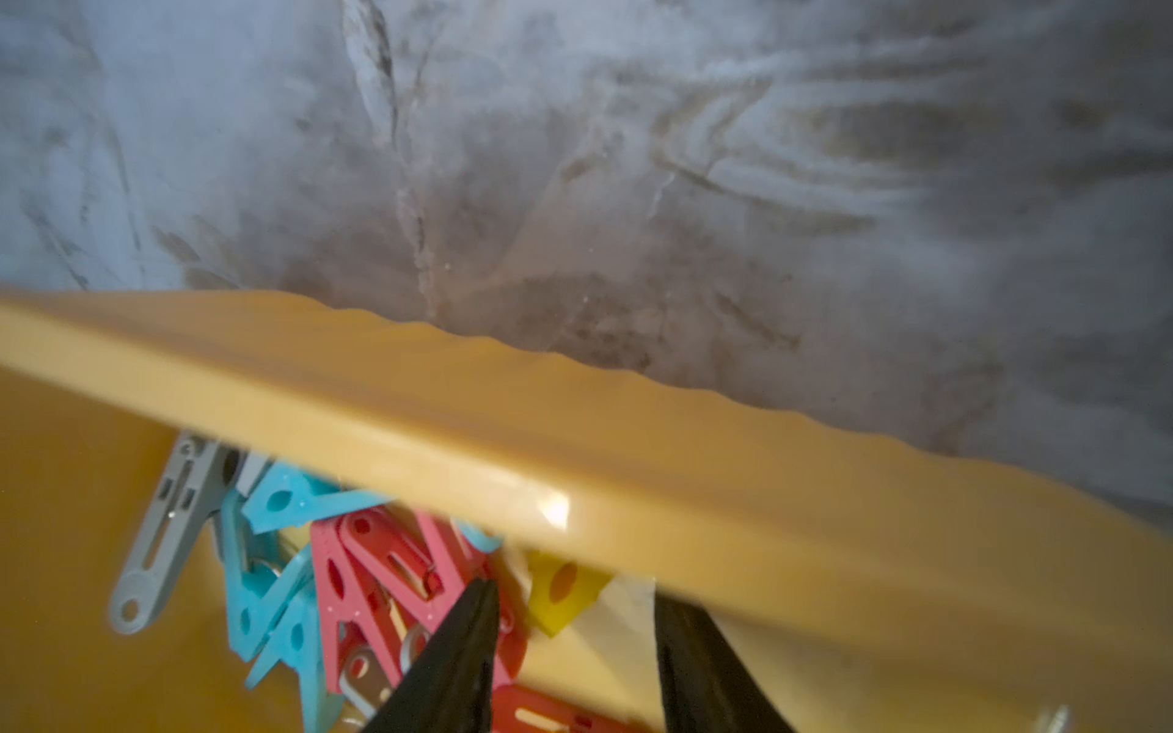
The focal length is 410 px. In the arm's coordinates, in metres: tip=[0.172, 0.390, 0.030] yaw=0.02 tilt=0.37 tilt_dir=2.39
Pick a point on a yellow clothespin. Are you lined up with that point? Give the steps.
Yellow clothespin: at (562, 591)
Spot straight below the gripper: (581, 599)
Offset right in the image: about -0.004 m
Offset up in the image: about 0.004 m
Image right, in the arm's axes = (cos(yaw), sin(yaw)) = (cos(0.02), sin(0.02)) = (1.000, 0.020)
Image up, in the arm's axes = (-sin(yaw), cos(yaw)) = (-0.020, 1.000)
Move = offset right * image right + offset up * image up = -0.004 * (1.000, 0.020) + 0.004 * (-0.020, 1.000) = (-0.004, 0.004) m
Goal = tip + move = (0.172, 0.390) + (-0.004, 0.004) = (0.168, 0.394) m
Distance to move = sqrt((-0.004)^2 + 0.004^2) = 0.006 m
Lined up (within 0.02 m)? 0.006 < 0.02, so yes
